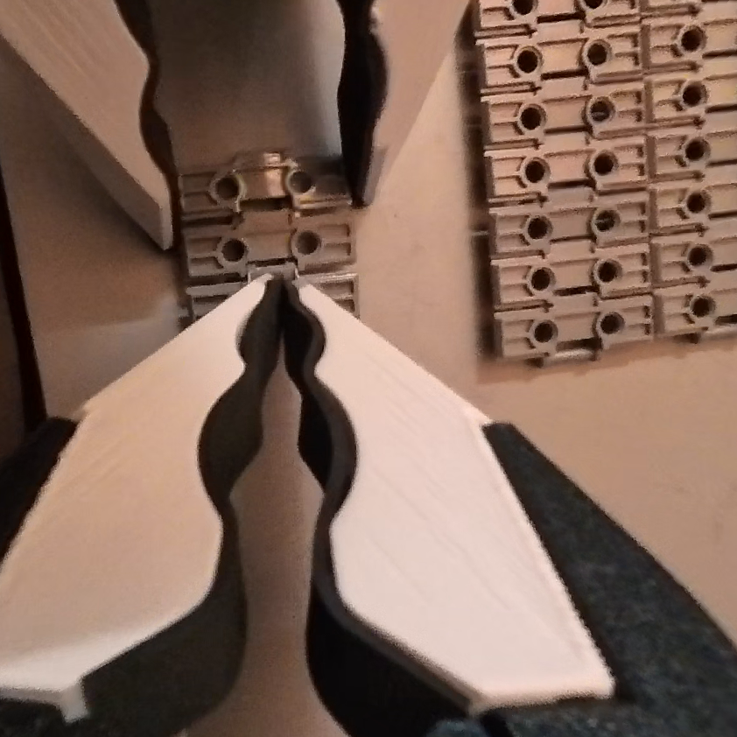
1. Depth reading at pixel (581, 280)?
16.9 cm.
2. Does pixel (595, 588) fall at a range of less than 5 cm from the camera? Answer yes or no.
No.
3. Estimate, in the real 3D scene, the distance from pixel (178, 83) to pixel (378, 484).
10.8 cm.
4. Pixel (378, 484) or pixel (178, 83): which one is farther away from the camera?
Pixel (178, 83).
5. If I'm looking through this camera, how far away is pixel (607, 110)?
16.5 cm.
